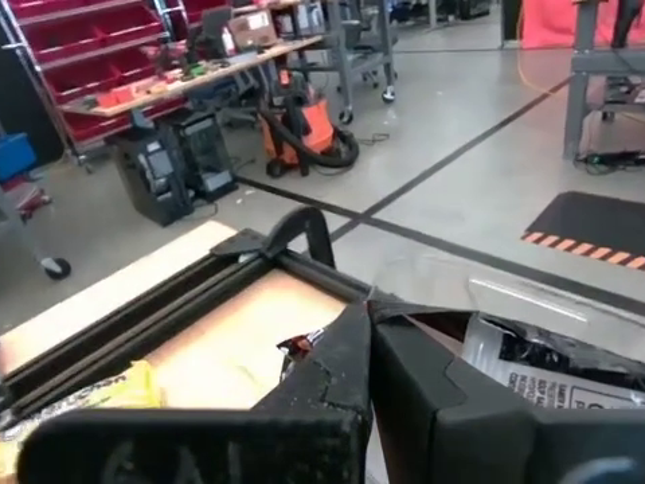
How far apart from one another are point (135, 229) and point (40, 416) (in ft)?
8.25

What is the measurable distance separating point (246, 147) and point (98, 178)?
50.49 inches

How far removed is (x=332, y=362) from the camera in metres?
0.07

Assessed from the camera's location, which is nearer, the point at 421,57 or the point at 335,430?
the point at 335,430

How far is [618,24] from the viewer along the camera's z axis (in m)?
2.14

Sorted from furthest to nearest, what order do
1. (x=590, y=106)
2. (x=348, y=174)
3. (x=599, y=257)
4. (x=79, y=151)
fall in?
(x=79, y=151) > (x=348, y=174) > (x=590, y=106) > (x=599, y=257)

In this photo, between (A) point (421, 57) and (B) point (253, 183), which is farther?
(A) point (421, 57)

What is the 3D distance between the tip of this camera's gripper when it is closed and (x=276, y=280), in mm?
384

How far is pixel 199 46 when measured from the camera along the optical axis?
3.12 m

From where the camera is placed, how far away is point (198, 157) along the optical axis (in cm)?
271.9

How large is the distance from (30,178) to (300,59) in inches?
95.29

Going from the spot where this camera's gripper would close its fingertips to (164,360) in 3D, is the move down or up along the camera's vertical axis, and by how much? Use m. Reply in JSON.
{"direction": "down", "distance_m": 0.094}

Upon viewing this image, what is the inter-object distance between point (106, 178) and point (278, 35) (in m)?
1.84

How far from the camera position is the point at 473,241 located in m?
1.94

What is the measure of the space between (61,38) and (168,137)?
6.125 ft

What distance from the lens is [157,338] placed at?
0.42 meters

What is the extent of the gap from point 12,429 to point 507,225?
1998mm

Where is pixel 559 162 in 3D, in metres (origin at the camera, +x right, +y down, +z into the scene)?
(1.315, -0.443, 2.400)

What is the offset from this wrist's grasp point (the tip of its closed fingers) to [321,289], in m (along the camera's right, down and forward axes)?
(-0.011, 0.031, 0.348)

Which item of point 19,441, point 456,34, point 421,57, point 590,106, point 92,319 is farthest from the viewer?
point 456,34

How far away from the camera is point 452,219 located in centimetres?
212.4

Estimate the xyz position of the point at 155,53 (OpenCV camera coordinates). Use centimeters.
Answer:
(-111.2, -125.5, 286.5)

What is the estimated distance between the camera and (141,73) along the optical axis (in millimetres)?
3751

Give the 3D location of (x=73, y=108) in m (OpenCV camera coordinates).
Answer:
(-1.578, -0.846, 2.717)

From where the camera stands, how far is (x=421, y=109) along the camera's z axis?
355.3 centimetres

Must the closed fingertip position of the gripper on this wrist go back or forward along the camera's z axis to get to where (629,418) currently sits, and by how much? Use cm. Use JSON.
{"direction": "back", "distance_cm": 7.5}

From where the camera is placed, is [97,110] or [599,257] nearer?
[599,257]
